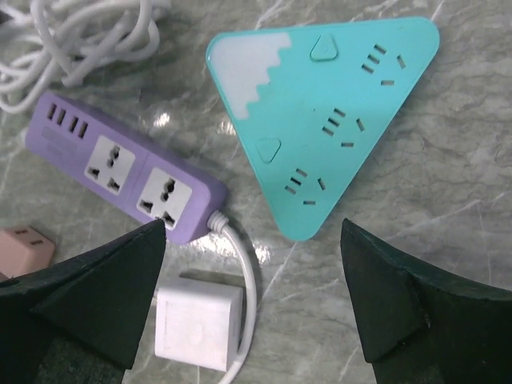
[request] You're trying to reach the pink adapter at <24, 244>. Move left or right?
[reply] The pink adapter at <24, 244>? left.
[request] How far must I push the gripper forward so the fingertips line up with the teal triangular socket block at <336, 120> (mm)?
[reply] Estimated 69 mm.
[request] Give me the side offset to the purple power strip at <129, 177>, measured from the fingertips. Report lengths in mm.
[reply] About 90 mm left.
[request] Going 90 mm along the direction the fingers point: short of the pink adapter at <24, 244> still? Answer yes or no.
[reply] no
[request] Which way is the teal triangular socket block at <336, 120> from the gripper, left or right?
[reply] The teal triangular socket block at <336, 120>? right.
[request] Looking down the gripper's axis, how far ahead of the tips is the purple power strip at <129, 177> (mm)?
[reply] 68 mm forward.
